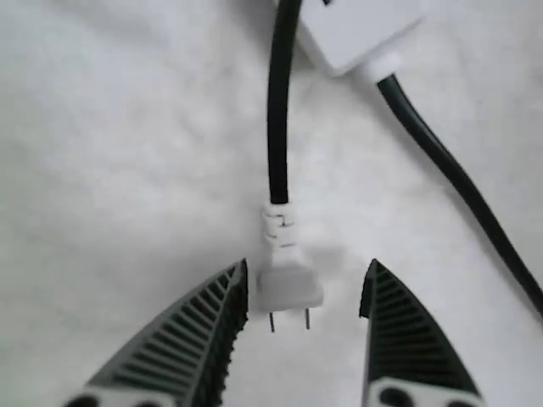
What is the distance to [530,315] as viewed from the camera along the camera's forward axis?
163mm

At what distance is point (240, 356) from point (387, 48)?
0.436 feet

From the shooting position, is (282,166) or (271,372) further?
(271,372)

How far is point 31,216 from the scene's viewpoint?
0.133 m

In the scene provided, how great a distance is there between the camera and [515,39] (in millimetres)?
108

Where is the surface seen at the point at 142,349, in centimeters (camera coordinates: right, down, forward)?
(-2.9, 3.5, 9.0)

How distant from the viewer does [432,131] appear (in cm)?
12.1

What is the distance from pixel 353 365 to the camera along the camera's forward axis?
0.565 ft

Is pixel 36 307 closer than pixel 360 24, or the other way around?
pixel 360 24

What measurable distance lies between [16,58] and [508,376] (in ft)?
0.764

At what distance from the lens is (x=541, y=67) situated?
0.366 ft

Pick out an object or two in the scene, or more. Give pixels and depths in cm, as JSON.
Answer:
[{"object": "white outlet socket block", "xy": [357, 30], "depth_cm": 10.4}, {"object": "white two-prong plug", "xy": [284, 287], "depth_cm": 13.8}]

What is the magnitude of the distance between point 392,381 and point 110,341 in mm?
122

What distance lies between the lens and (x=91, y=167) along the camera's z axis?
0.126m

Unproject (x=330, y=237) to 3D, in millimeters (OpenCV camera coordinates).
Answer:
(24, 14, 142)

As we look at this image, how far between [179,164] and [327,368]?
114 millimetres

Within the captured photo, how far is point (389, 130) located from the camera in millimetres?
125
